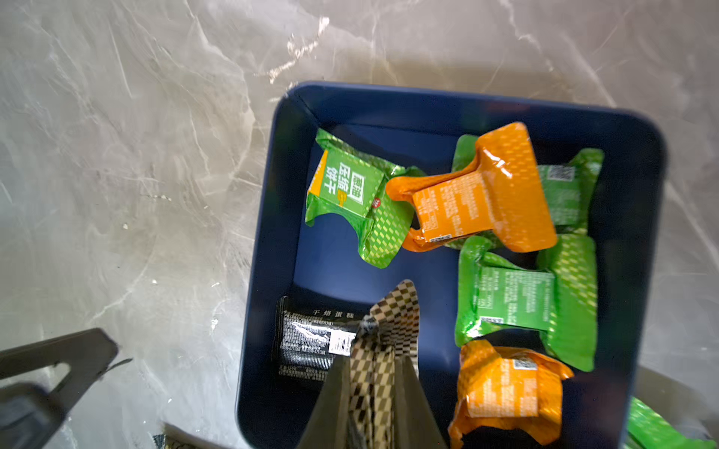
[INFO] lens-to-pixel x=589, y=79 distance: 0.17 m.
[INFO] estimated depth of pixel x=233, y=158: 0.20 m.
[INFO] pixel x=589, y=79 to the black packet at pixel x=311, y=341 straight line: 0.25 m.
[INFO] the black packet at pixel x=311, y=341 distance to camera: 0.17 m.
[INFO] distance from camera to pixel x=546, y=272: 0.15 m.
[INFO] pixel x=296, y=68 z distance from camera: 0.19 m.
